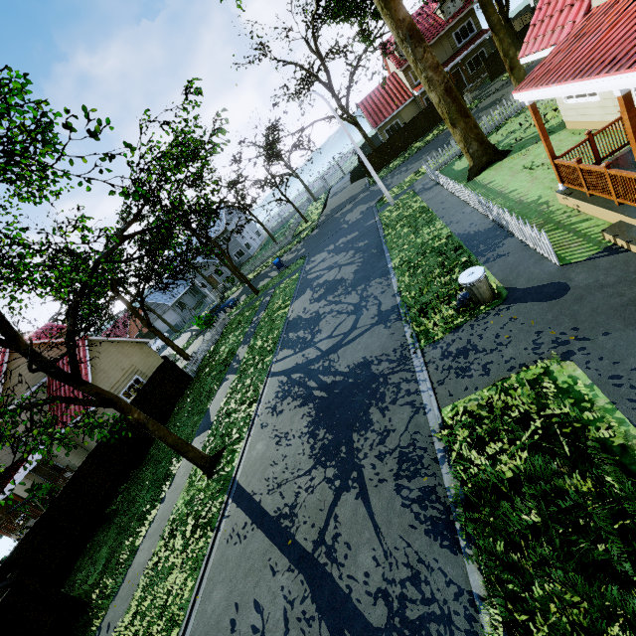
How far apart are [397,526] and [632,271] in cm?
684

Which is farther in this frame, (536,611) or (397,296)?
(397,296)

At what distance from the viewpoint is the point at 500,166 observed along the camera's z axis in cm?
1433

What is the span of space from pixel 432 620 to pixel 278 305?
18.6 m

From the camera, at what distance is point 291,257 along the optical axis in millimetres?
31938

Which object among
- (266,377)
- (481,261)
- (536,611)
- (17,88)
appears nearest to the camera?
(536,611)

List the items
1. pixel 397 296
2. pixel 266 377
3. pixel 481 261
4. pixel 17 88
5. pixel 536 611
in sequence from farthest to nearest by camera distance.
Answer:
pixel 266 377, pixel 397 296, pixel 481 261, pixel 17 88, pixel 536 611

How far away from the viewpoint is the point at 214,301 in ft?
148

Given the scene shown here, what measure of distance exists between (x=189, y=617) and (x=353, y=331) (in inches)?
367

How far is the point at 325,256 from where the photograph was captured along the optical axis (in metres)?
23.6

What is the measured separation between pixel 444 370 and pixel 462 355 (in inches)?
22.2

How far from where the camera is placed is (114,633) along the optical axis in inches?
336

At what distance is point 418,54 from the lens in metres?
13.8

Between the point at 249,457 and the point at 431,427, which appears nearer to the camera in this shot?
the point at 431,427

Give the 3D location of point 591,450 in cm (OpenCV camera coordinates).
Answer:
(397, 192, 461)

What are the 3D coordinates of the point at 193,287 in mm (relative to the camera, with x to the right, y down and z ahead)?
(-21632, -5257, 55156)

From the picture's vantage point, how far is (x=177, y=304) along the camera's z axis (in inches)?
1971

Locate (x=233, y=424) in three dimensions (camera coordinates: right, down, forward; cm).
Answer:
(-352, 442, 1316)

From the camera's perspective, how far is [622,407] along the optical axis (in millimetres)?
4875

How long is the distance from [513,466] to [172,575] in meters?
9.34

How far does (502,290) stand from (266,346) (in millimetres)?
12035

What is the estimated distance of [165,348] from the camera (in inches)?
1715

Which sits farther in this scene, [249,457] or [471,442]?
[249,457]
